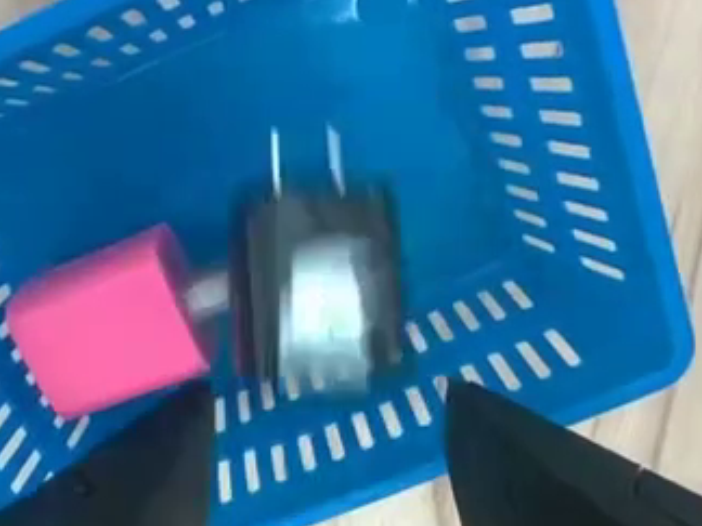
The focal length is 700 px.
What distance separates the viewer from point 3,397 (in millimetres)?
150

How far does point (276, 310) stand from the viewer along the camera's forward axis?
0.155m

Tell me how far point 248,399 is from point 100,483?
0.117 metres

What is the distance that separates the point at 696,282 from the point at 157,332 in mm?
152

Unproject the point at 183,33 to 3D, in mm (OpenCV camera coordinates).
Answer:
(-37, -51, 154)

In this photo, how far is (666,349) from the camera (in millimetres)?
148

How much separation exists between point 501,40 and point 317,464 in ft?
0.332

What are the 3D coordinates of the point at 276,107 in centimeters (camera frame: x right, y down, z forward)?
(-1.9, -3.9, 17.5)

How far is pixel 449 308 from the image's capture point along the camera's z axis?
0.191 m

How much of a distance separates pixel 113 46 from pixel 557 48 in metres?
0.089

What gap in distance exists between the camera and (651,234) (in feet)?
0.458

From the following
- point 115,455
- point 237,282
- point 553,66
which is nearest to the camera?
point 115,455

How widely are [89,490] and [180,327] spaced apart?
8.7 centimetres

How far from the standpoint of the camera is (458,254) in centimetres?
19.3

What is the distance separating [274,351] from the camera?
15.7cm

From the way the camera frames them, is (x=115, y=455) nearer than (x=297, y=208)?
Yes

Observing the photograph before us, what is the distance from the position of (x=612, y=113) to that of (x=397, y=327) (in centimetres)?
6.3

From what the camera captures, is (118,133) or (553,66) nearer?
(553,66)

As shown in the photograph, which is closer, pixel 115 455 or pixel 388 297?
pixel 115 455

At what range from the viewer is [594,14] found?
0.410 feet

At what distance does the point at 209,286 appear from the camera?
0.166m

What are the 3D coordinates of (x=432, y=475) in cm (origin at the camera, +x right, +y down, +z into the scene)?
(1.7, 4.5, 15.1)

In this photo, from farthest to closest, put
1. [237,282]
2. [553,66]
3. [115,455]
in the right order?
[237,282] > [553,66] > [115,455]
